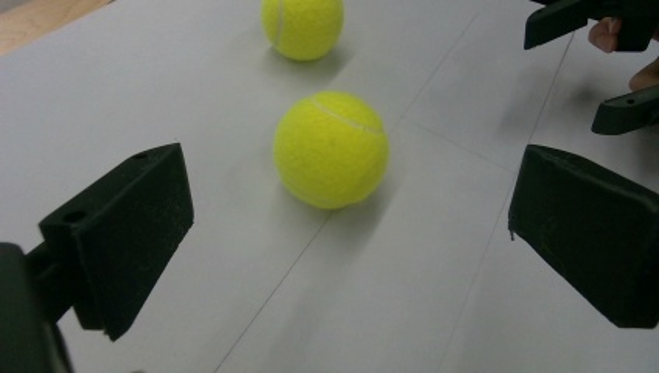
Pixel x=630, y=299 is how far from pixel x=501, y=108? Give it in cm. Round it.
25 centimeters.

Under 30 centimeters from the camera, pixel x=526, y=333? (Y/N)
Y.

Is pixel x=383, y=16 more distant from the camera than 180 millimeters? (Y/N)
Y.

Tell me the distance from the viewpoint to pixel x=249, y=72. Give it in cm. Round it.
28 centimeters.

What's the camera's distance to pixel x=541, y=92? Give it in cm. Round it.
29 centimeters.

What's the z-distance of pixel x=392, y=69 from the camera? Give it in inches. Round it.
12 inches.

